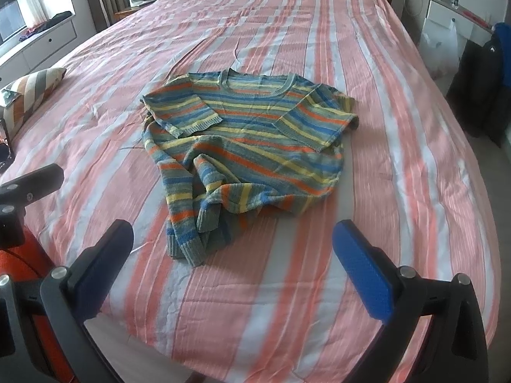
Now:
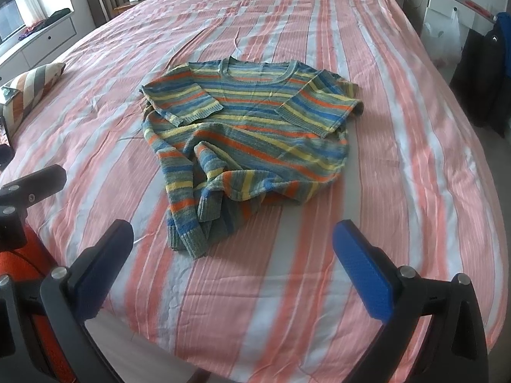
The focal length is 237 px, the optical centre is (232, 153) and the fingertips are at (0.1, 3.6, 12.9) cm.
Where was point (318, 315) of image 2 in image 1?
[311, 322]
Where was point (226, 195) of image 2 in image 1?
[224, 207]
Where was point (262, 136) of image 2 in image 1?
[259, 150]
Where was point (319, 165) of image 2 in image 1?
[314, 179]
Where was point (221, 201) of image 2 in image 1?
[219, 212]
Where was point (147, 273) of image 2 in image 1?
[147, 279]
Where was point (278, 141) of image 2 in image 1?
[274, 155]
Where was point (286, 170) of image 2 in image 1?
[282, 183]
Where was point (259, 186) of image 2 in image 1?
[256, 199]
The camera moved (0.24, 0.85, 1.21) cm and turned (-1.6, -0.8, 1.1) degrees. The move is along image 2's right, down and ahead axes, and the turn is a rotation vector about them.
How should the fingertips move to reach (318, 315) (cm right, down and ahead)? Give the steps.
Match in image 1: (311, 322)
Lens distortion: too large to triangulate
Estimated depth ≈ 21.1 cm
Right of the camera ≈ 9.9 cm
Down from the camera ≈ 18.6 cm
Offset = (right, down, depth) - fingertips = (9.9, 18.6, 21.1) - (0.1, 3.6, 12.9) = (9.8, 15.0, 8.2) cm
Between the fingers? no
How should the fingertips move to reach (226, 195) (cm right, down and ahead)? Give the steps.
Match in image 1: (224, 207)
Lens distortion: small
Without the rotation = (224, 207) rotated by (1.6, 0.8, -1.1) degrees = (228, 200)
Shift in y = 200 - 195 = 5 px, too small to triangulate
Estimated depth ≈ 26.6 cm
Right of the camera = (x - centre x) * depth / focal length = (226 - 232) * 26.6 / 237 = -0.7 cm
Down from the camera = (y - centre y) * depth / focal length = (195 - 153) * 26.6 / 237 = 4.7 cm
Offset = (right, down, depth) - fingertips = (-0.7, 4.7, 26.6) - (0.1, 3.6, 12.9) = (-0.8, 1.1, 13.7) cm
Between the fingers? no
